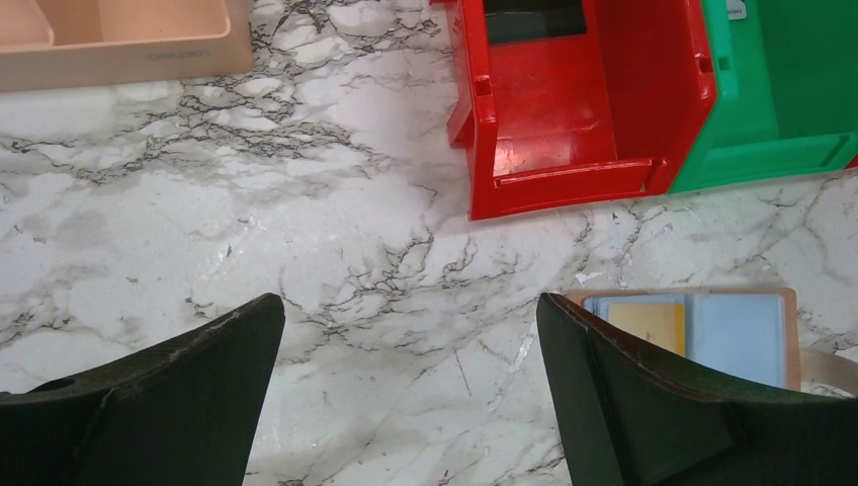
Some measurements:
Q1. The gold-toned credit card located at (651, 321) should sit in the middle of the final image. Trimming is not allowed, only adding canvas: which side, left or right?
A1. right

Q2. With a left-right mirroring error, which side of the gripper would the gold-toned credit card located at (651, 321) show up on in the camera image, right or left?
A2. left

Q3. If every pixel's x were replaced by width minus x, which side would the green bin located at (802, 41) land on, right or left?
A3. left

